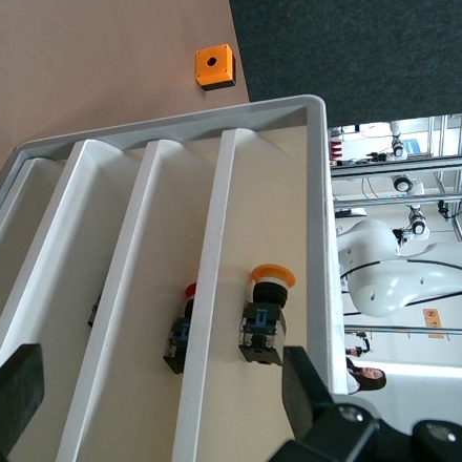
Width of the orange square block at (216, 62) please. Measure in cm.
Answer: 8.8 cm
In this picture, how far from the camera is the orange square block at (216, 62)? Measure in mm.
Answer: 885 mm
